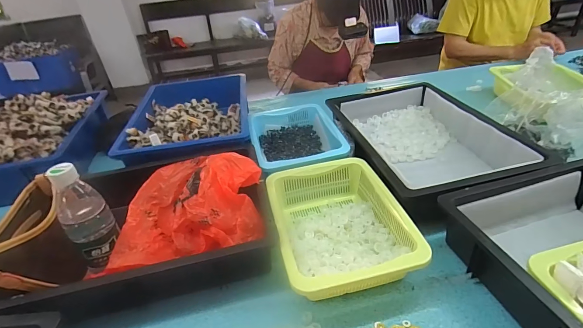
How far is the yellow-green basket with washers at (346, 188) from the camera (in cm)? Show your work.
Opposite edges: (287, 276), (427, 243)
Actual span ≈ 25.4 cm
Apparent span = √((427 − 287)² + (276 − 243)²) = 144 px
Focal length ≈ 320 px
Distance = focal length × actual span / apparent span = 320 × 25.4 / 144 = 56.4 cm
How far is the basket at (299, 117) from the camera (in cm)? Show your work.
Opposite edges: (257, 161), (348, 142)
Actual span ≈ 23.6 cm
Apparent span = √((348 − 257)² + (161 − 142)²) = 93 px
Distance = focal length × actual span / apparent span = 320 × 23.6 / 93 = 81.2 cm
